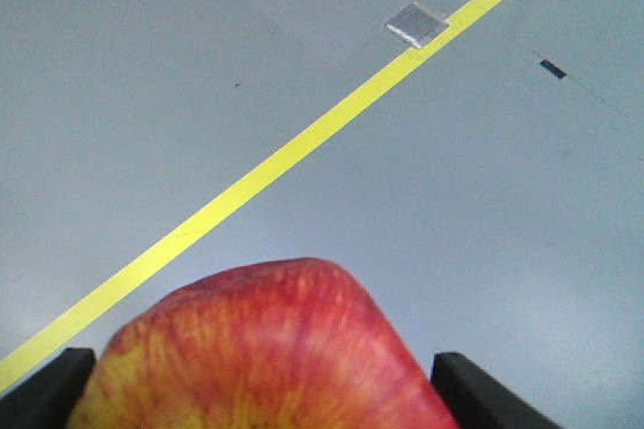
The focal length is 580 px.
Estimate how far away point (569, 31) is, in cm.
144.2
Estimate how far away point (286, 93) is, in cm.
139.9
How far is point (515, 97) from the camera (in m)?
1.359
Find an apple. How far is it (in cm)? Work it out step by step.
Location: (259, 412)
Endpoints: (78, 402), (442, 402)
Size in the image = 442 - 78 = 364 px
Real size: about 6.1 cm
Distance from the camera = focal length * real size / size in the image = 580 * 6.1 / 364 = 9.7 cm
